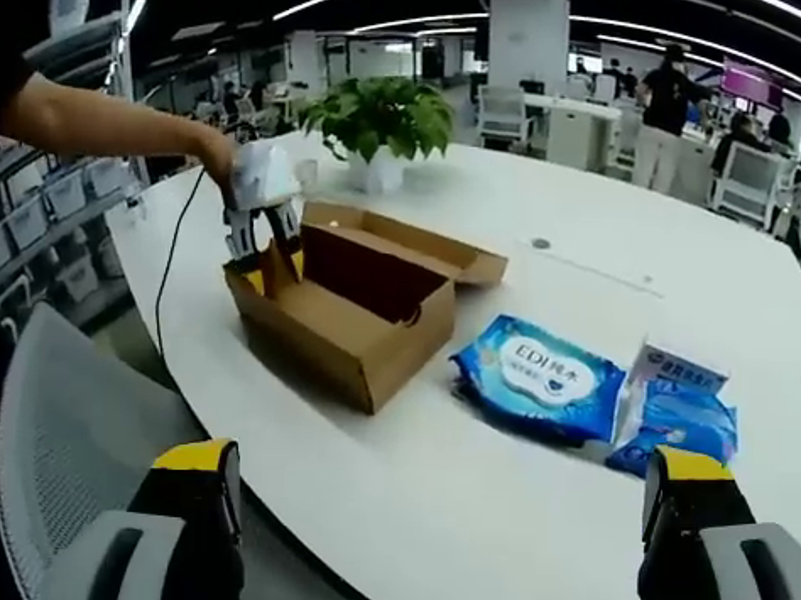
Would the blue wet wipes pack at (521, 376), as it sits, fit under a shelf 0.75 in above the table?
No

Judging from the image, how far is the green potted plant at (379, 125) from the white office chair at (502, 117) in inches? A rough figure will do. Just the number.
110

